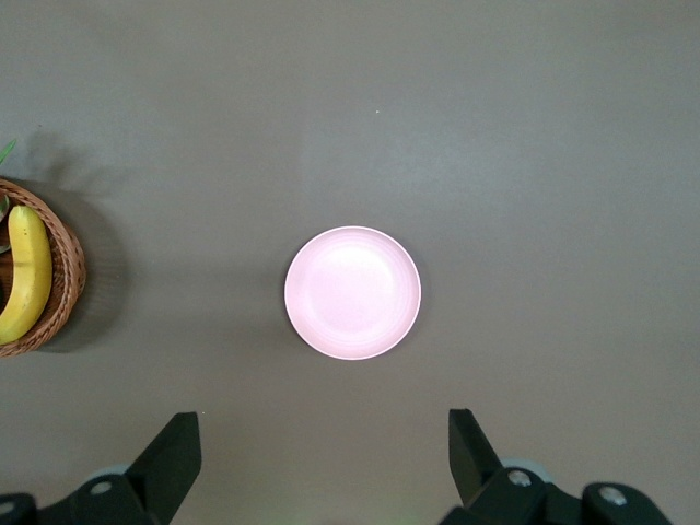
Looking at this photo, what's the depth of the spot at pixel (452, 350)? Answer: 65.1 centimeters.
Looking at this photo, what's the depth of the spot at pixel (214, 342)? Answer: 64.7 centimeters.
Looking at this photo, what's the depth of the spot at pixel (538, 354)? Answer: 65.4 centimeters.
